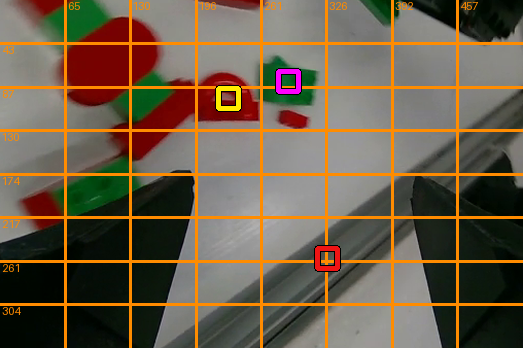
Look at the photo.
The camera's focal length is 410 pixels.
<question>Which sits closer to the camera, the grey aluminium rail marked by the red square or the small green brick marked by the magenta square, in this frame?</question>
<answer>the small green brick</answer>
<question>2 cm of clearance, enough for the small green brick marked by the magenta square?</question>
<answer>no</answer>
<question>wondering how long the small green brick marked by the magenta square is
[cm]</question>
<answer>5.0 cm</answer>
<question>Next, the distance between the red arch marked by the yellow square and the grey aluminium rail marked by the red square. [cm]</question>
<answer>19.2 cm</answer>
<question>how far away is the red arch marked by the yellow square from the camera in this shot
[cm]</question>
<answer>32.5 cm</answer>
